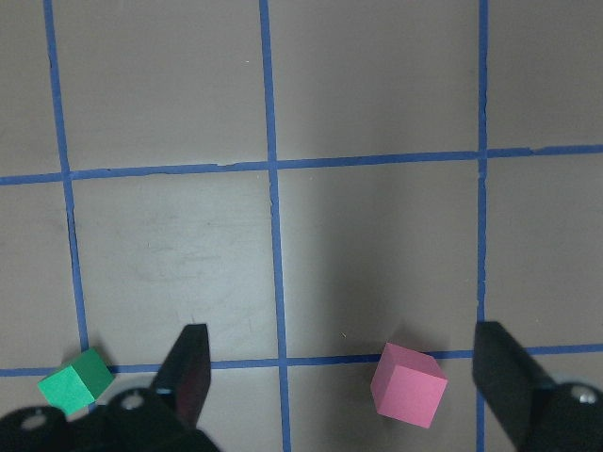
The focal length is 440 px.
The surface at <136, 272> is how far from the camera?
0.518 m
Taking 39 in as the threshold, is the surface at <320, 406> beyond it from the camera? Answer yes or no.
no
